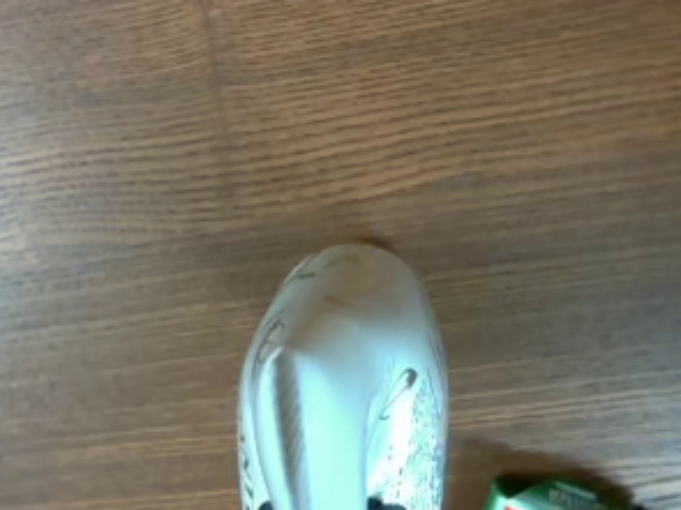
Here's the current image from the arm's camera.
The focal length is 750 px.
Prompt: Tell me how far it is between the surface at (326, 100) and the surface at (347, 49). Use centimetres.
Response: 1.8 centimetres

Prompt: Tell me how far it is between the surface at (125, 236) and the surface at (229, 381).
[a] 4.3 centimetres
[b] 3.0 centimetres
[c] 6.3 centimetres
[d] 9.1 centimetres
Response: [c] 6.3 centimetres

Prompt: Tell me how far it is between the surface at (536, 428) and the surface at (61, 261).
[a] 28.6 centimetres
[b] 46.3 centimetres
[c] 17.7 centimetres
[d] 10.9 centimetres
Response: [c] 17.7 centimetres

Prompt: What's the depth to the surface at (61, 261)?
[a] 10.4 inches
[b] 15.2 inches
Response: [a] 10.4 inches

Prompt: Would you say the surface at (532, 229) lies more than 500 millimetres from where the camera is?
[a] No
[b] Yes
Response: [a] No

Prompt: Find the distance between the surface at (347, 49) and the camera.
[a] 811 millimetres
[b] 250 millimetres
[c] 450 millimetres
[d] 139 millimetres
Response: [b] 250 millimetres

